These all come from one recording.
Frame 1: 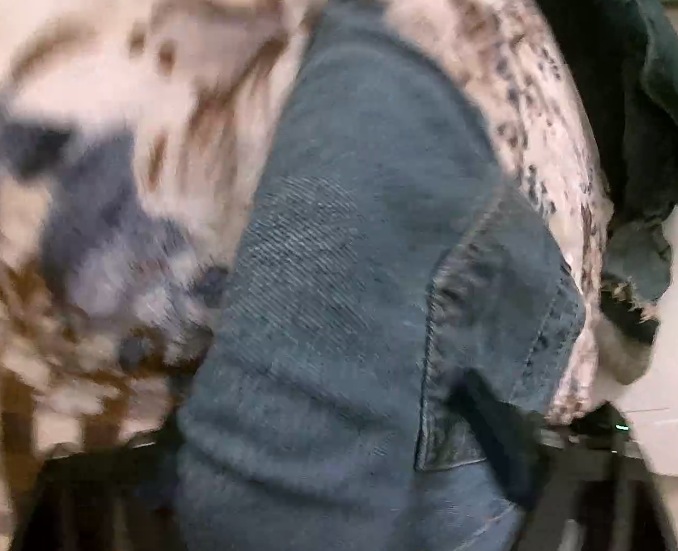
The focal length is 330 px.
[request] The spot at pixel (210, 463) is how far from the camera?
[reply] 7.3 centimeters
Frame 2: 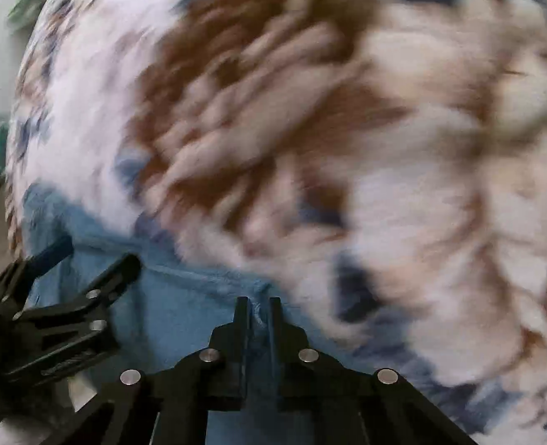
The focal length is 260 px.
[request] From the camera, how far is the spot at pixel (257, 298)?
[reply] 11.1 centimeters
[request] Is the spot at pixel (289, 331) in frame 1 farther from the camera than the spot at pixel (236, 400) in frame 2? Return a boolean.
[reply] True
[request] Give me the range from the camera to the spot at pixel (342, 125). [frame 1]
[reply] 10.4 centimeters
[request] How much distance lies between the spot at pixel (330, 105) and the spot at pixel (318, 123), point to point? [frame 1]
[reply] 1.0 centimeters
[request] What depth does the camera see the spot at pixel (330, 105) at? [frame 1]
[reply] 10.6 centimeters
